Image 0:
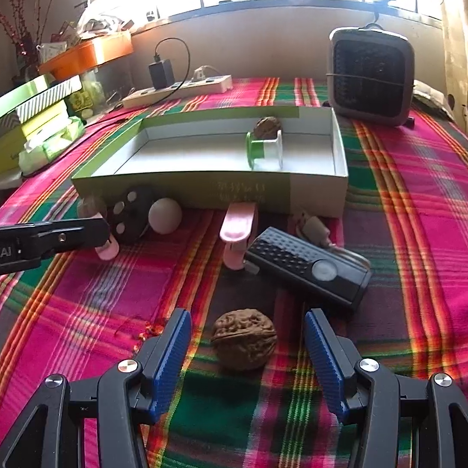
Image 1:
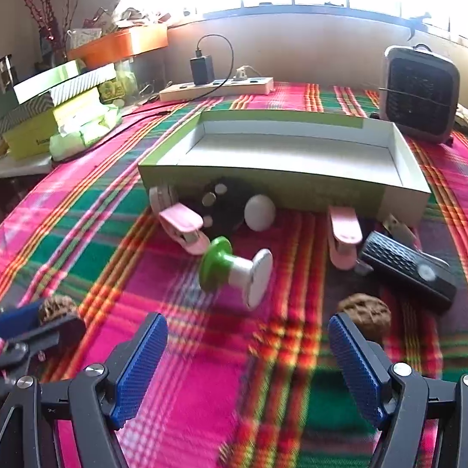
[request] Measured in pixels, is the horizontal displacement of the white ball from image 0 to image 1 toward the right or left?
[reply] right
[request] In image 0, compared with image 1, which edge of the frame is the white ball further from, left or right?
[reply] right
